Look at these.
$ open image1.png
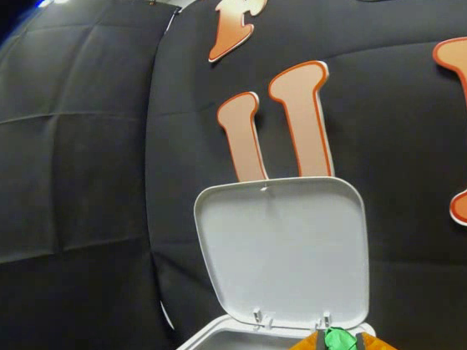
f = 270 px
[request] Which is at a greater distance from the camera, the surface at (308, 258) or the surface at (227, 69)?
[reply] The surface at (227, 69)
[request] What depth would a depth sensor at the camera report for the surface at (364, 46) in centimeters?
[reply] Approximately 36 cm
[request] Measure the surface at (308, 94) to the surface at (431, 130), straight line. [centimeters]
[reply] Approximately 20 cm
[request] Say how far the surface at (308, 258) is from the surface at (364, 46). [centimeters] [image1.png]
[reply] Approximately 38 cm
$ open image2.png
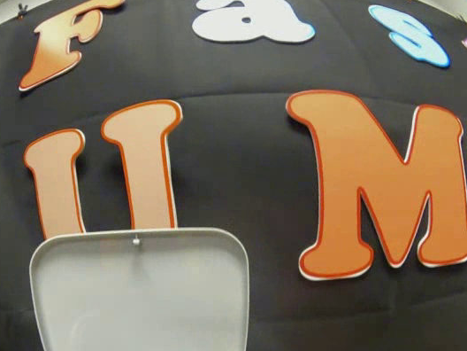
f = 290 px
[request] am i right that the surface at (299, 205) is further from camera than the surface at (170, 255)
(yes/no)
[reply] Yes
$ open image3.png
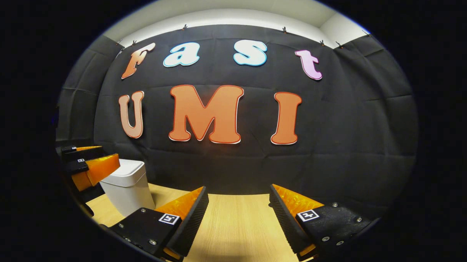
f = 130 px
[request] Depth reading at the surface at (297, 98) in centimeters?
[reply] Approximately 58 cm
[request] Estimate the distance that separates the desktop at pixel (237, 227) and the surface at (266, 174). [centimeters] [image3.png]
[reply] Approximately 36 cm
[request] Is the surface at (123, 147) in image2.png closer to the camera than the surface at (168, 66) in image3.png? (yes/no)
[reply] Yes
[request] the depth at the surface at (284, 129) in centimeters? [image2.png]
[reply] Approximately 45 cm
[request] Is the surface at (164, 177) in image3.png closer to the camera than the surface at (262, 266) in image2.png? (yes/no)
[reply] No
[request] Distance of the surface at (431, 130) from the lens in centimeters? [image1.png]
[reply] Approximately 28 cm
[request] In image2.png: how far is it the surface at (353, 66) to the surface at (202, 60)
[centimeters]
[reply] Approximately 30 cm
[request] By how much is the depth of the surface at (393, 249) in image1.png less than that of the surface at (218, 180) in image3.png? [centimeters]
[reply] 29 cm
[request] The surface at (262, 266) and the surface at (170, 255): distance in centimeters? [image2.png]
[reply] Approximately 20 cm
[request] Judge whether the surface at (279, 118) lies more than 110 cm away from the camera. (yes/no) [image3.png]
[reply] No
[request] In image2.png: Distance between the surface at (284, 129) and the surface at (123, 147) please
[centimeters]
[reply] Approximately 26 cm
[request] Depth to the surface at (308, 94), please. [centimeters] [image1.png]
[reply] Approximately 40 cm
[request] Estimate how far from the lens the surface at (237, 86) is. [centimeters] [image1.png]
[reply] Approximately 54 cm
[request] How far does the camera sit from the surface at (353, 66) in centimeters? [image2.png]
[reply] Approximately 50 cm
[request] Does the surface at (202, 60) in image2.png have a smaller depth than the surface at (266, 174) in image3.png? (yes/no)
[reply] Yes
